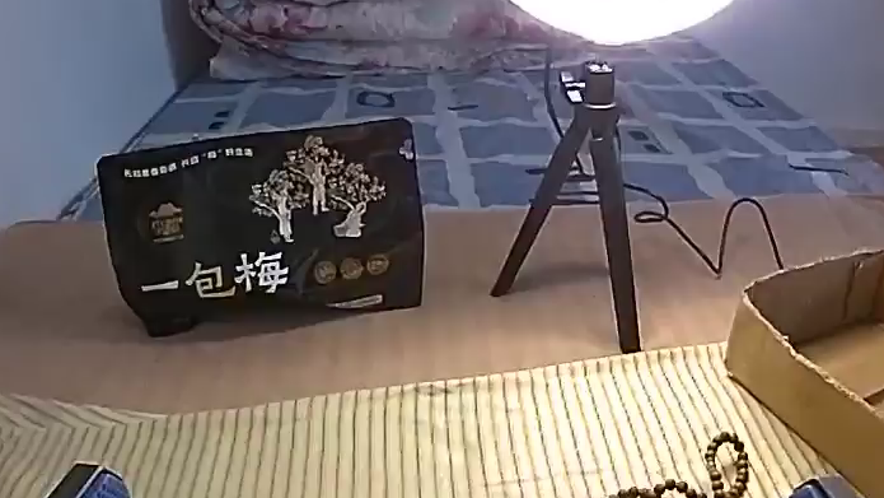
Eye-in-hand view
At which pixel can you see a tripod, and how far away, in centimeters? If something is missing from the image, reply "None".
<593, 124>, 54.2 centimeters

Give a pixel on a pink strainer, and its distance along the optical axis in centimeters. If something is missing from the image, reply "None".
None

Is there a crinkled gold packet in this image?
No

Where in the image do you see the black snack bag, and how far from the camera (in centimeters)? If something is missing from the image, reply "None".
<262, 228>, 56.0 centimeters

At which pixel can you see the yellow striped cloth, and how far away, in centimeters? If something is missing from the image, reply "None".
<219, 469>, 44.2 centimeters

